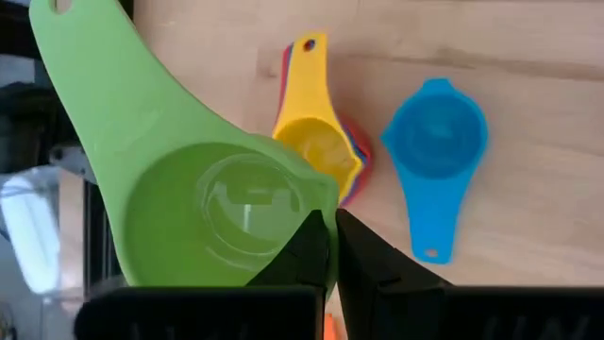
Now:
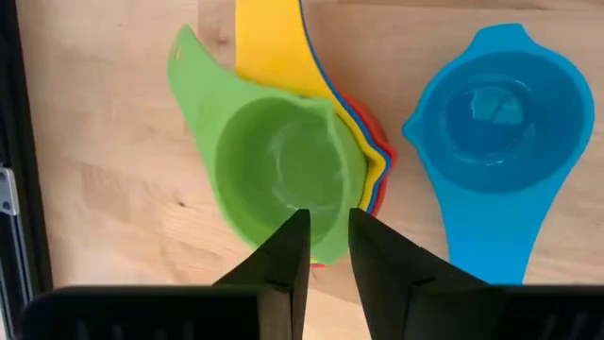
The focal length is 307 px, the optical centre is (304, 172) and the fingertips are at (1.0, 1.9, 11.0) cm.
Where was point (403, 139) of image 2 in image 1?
[384, 144]
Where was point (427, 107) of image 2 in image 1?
[394, 124]
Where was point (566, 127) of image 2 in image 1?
[474, 140]
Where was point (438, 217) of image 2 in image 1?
[402, 195]
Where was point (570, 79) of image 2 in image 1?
[474, 112]
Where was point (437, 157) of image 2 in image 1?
[400, 154]
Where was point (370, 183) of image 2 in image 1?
[351, 176]
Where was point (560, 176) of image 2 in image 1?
[471, 169]
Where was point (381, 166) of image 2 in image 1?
[358, 165]
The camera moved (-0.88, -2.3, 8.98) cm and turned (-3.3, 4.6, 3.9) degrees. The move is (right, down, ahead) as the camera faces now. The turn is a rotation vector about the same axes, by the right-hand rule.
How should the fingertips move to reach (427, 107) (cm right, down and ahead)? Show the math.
Match in image 1: (394, 124)
Lens distortion: small
With the camera's turn undone = (394, 124) rotated by (3.3, -4.6, -3.9) degrees = (365, 102)
Disparity in x = 365 - 427 = -62 px
Pixels from centre = 365 - 304 = 61 px
Depth = (focal length × move right - pixels from centre × move ahead) / disparity = (307 × (-0.88) - 61 × 8.98) / (-62) = (-270.16 - 547.78) / (-62) = -817.94 / (-62) = 13.2 cm
Right of the camera = (x - centre x) × depth / focal length = (427 - 304) × 13.2 / 307 = 5.3 cm
Down from the camera = (y - centre y) × depth / focal length = (107 - 172) × 13.2 / 307 = -2.8 cm
Offset = (right, down, depth) - fingertips = (5.3, -2.8, 13.2) - (1.0, 1.9, 11.0) = (4.3, -4.7, 2.2) cm
Between the fingers? no
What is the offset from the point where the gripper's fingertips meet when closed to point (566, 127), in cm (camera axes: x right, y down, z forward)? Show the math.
Match in image 1: (474, 140)
Lens distortion: small
With the camera's turn undone = (474, 140) rotated by (3.3, -4.6, -3.9) degrees = (441, 113)
Disparity in x = 441 - 566 = -125 px
Pixels from centre = 441 - 304 = 137 px
Depth = (focal length × move right - pixels from centre × move ahead) / disparity = (307 × (-0.88) - 137 × 8.98) / (-125) = (-270.16 - 1230.26) / (-125) = -1500.42 / (-125) = 12.0 cm
Right of the camera ≈ 10.4 cm
Down from the camera ≈ -1.8 cm
Offset = (right, down, depth) - fingertips = (10.4, -1.8, 12.0) - (1.0, 1.9, 11.0) = (9.4, -3.7, 1.0) cm
Between the fingers? no
